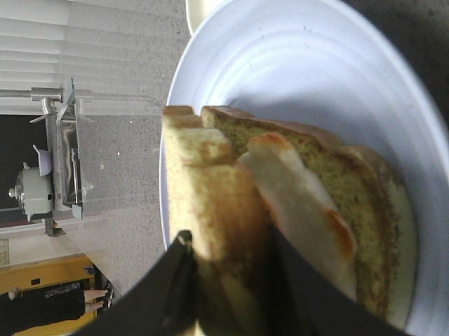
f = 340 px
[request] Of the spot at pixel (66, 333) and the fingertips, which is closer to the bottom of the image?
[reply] The spot at pixel (66, 333)
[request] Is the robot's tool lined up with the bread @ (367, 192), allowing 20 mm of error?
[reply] No
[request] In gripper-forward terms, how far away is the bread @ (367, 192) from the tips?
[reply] ~1.0 cm
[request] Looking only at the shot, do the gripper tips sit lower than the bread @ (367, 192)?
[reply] Yes
